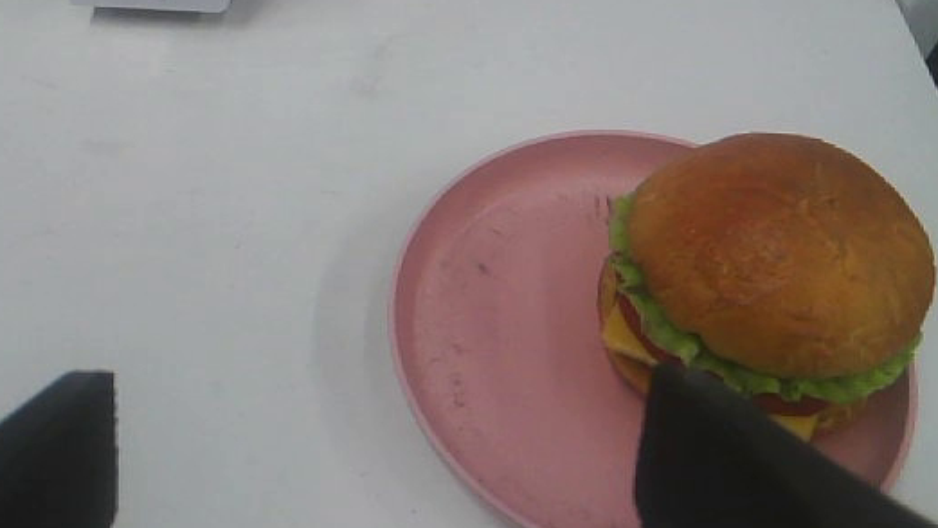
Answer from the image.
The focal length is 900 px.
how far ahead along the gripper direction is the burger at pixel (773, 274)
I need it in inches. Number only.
6.4
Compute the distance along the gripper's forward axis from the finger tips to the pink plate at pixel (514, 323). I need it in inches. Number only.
9.8
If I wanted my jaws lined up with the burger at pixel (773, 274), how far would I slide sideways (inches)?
5.2 to the right
